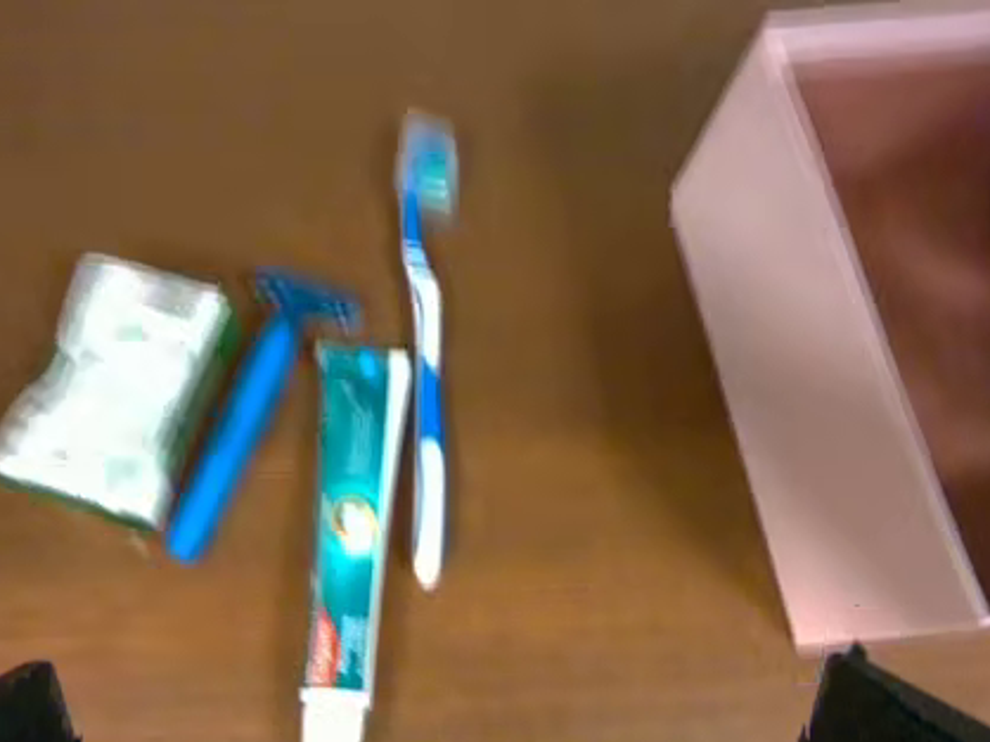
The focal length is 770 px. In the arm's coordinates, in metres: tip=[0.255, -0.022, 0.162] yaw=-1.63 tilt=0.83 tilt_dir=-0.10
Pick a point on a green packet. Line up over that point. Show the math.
Green packet: pixel (110, 385)
Spot straight below the gripper: (420, 719)
Offset right in the picture ~ -0.106 m
Offset up in the picture ~ 0.101 m
Picture right, in the arm's axes = (cos(yaw), sin(yaw)) = (cos(-1.63), sin(-1.63)) = (-0.059, -0.998)
Picture up, in the arm's axes = (-sin(yaw), cos(yaw)) = (0.998, -0.059)
Move = offset right * picture right + offset up * picture up = -0.106 * (-0.059, -0.998) + 0.101 * (0.998, -0.059) = (0.107, 0.100) m
New position = tip + move = (0.255, -0.022) + (0.107, 0.100) = (0.362, 0.078) m
Distance to move = sqrt(0.107**2 + 0.100**2) = 0.146 m
Already lined up (within 0.02 m)? 0.146 >= 0.02, so no
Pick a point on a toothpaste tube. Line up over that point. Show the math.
Toothpaste tube: pixel (354, 546)
Spot straight below the gripper: (420, 719)
Offset right in the picture ~ -0.024 m
Offset up in the picture ~ 0.054 m
Picture right, in the arm's axes = (cos(yaw), sin(yaw)) = (cos(-1.63), sin(-1.63)) = (-0.059, -0.998)
Picture up, in the arm's axes = (-sin(yaw), cos(yaw)) = (0.998, -0.059)
Move = offset right * picture right + offset up * picture up = -0.024 * (-0.059, -0.998) + 0.054 * (0.998, -0.059) = (0.055, 0.021) m
New position = tip + move = (0.255, -0.022) + (0.055, 0.021) = (0.310, -0.001) m
Distance to move = sqrt(0.055**2 + 0.021**2) = 0.059 m
Already lined up (within 0.02 m)? 0.059 >= 0.02, so no
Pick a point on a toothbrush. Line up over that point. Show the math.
Toothbrush: pixel (425, 356)
Spot straight below the gripper: (420, 719)
Offset right in the picture ~ -0.003 m
Offset up in the picture ~ 0.127 m
Picture right, in the arm's axes = (cos(yaw), sin(yaw)) = (cos(-1.63), sin(-1.63)) = (-0.059, -0.998)
Picture up, in the arm's axes = (-sin(yaw), cos(yaw)) = (0.998, -0.059)
Move = offset right * picture right + offset up * picture up = -0.003 * (-0.059, -0.998) + 0.127 * (0.998, -0.059) = (0.127, -0.004) m
New position = tip + move = (0.255, -0.022) + (0.127, -0.004) = (0.382, -0.026) m
Distance to move = sqrt(0.127**2 + (-0.004)**2) = 0.127 m
Already lined up (within 0.02 m)? 0.127 >= 0.02, so no
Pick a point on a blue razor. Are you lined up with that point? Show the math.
Blue razor: pixel (238, 404)
Spot straight below the gripper: (420, 719)
Offset right in the picture ~ -0.068 m
Offset up in the picture ~ 0.104 m
Picture right, in the arm's axes = (cos(yaw), sin(yaw)) = (cos(-1.63), sin(-1.63)) = (-0.059, -0.998)
Picture up, in the arm's axes = (-sin(yaw), cos(yaw)) = (0.998, -0.059)
Move = offset right * picture right + offset up * picture up = -0.068 * (-0.059, -0.998) + 0.104 * (0.998, -0.059) = (0.108, 0.062) m
New position = tip + move = (0.255, -0.022) + (0.108, 0.062) = (0.363, 0.040) m
Distance to move = sqrt(0.108**2 + 0.062**2) = 0.125 m
Lined up (within 0.02 m)? 0.125 >= 0.02, so no
